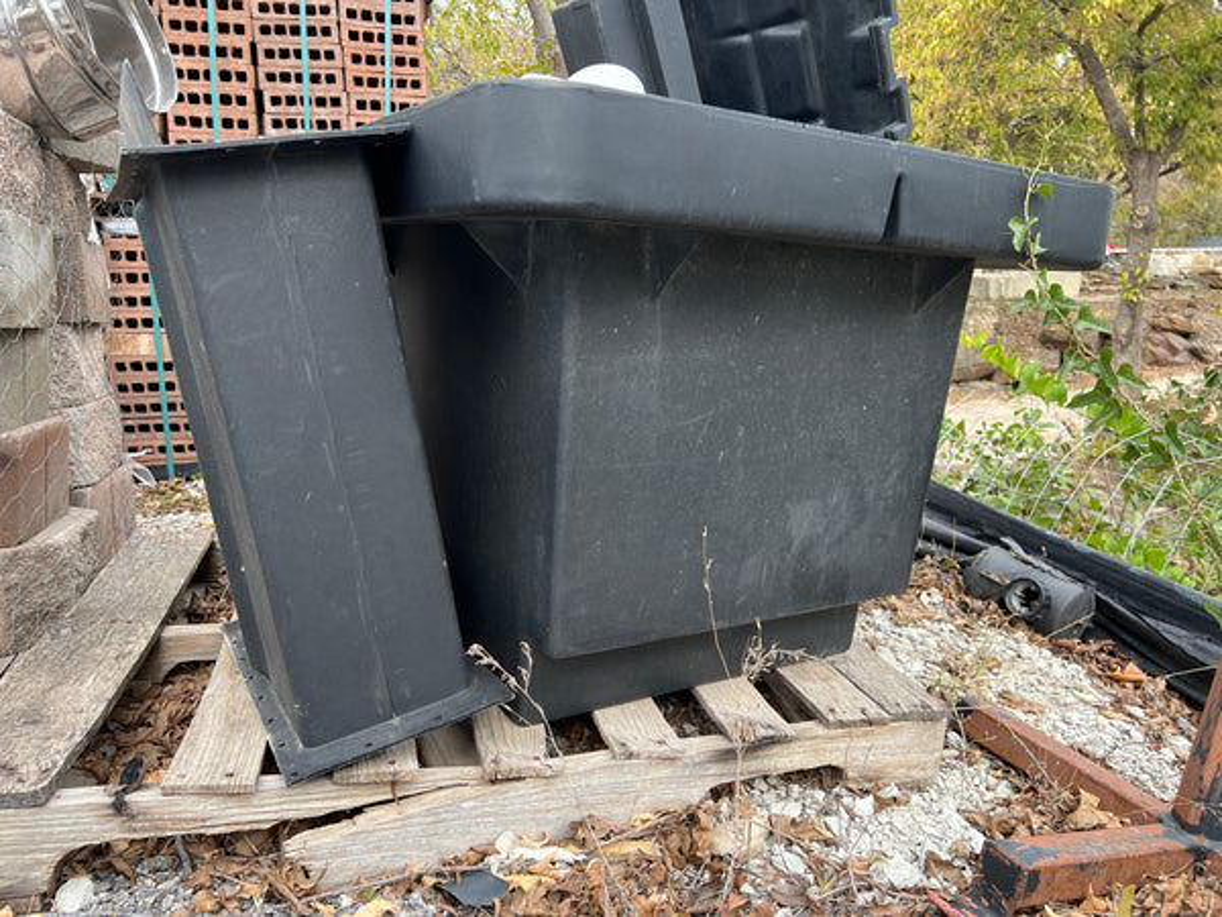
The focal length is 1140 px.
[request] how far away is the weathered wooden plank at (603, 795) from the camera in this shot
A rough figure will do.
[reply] Approx. 137 cm
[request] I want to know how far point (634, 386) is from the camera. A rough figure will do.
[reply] Approx. 133 cm
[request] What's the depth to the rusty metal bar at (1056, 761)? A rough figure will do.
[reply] Approx. 152 cm
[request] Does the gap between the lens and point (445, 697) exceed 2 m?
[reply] No
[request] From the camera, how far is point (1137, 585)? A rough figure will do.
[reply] Approx. 205 cm
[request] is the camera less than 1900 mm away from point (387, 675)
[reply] Yes
